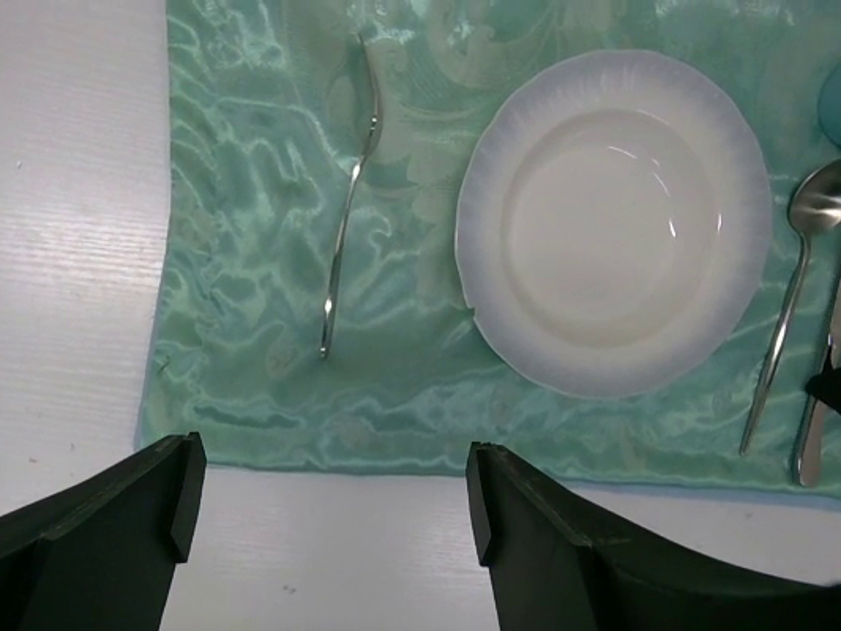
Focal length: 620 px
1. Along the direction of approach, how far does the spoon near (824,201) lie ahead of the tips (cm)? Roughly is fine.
28
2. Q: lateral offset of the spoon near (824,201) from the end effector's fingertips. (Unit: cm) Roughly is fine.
32 right
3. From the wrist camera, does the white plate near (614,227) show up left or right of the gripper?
right
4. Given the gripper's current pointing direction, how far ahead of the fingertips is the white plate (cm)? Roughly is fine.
26
